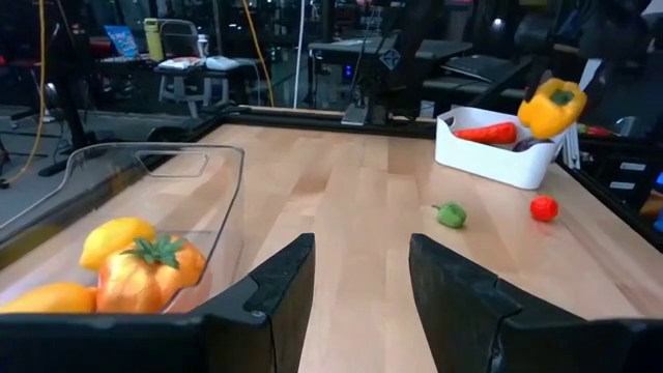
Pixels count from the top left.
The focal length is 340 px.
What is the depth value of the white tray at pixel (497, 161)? Approximately 55.0 centimetres.
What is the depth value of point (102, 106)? Approximately 325.7 centimetres.
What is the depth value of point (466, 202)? Approximately 50.0 centimetres.
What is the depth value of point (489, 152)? Approximately 55.5 centimetres.
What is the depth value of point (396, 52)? Approximately 67.9 centimetres.
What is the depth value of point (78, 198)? Approximately 43.4 centimetres.
